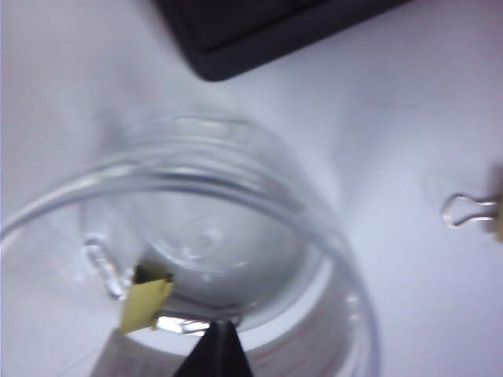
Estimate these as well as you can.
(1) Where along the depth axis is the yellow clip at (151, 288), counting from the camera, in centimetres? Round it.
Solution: 13 centimetres.
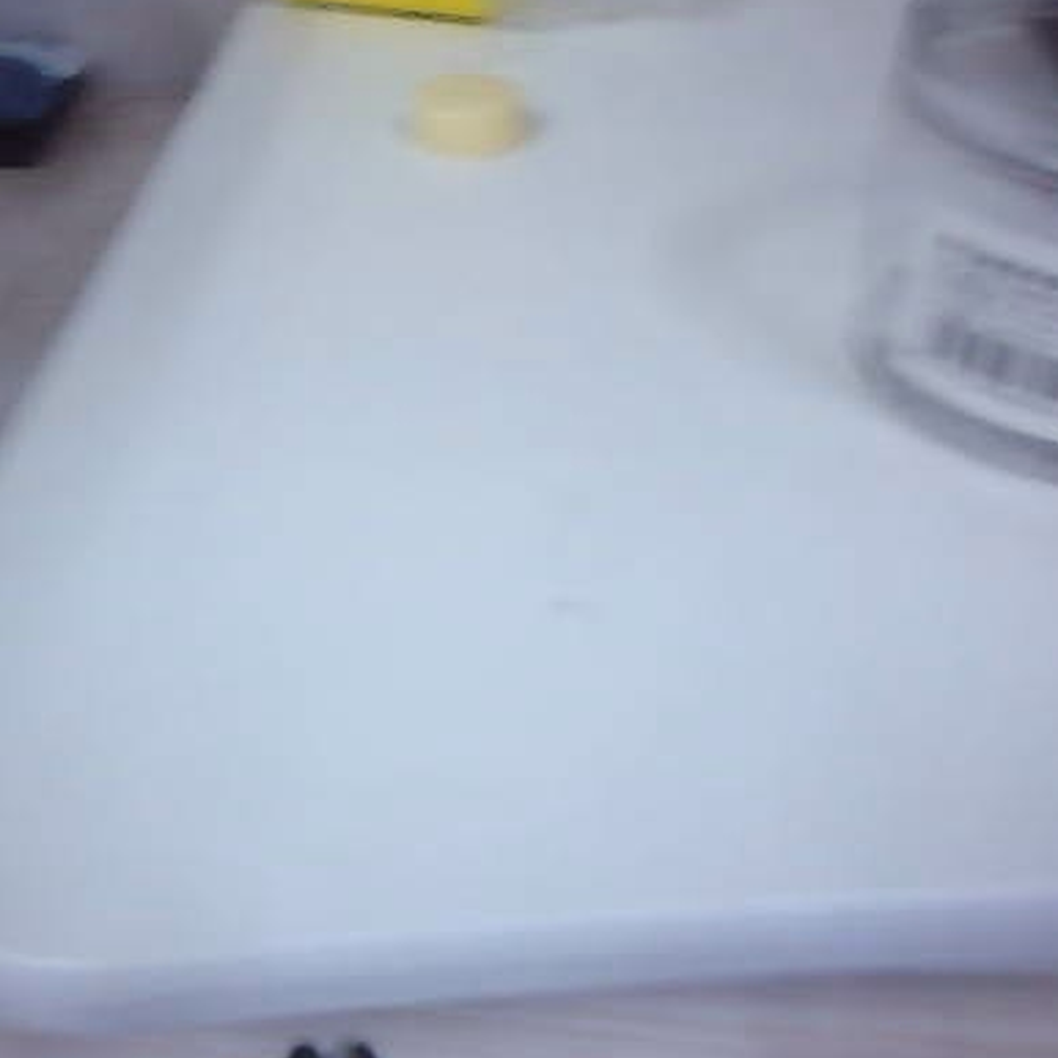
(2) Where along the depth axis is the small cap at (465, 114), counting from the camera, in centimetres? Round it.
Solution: 36 centimetres.
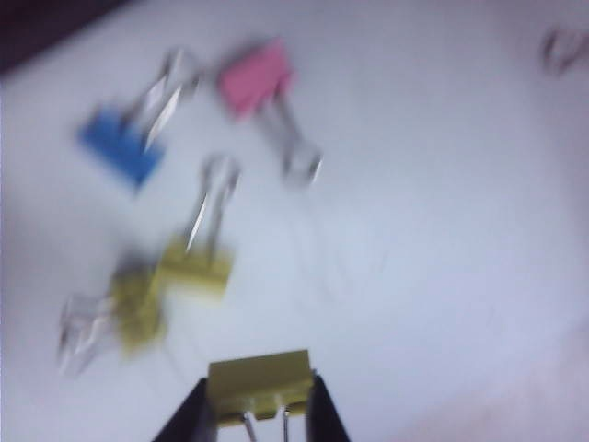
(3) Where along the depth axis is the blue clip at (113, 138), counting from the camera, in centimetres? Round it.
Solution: 15 centimetres.
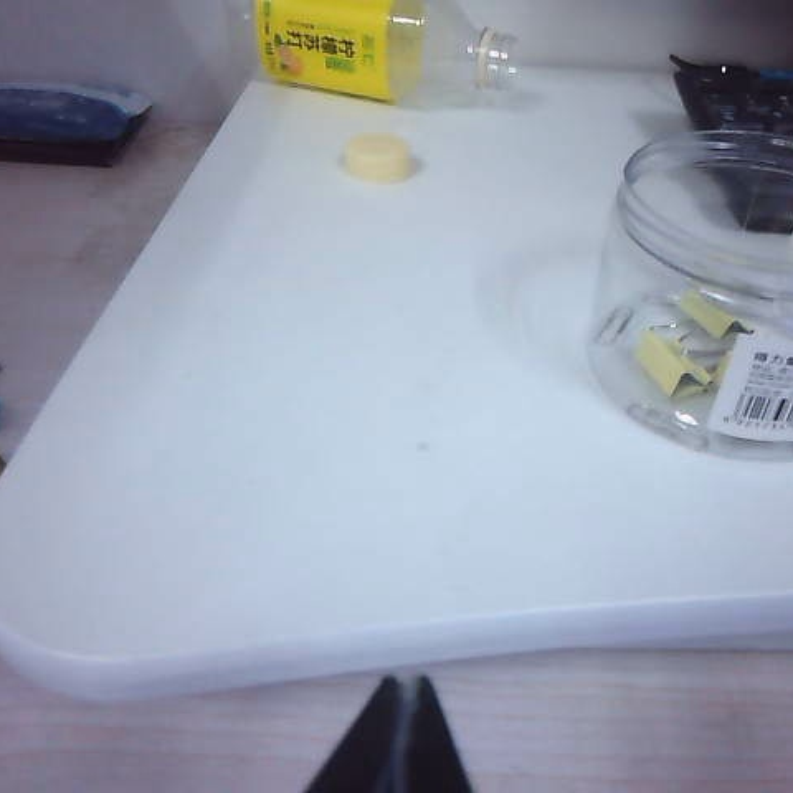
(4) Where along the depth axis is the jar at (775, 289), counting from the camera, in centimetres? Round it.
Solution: 20 centimetres.
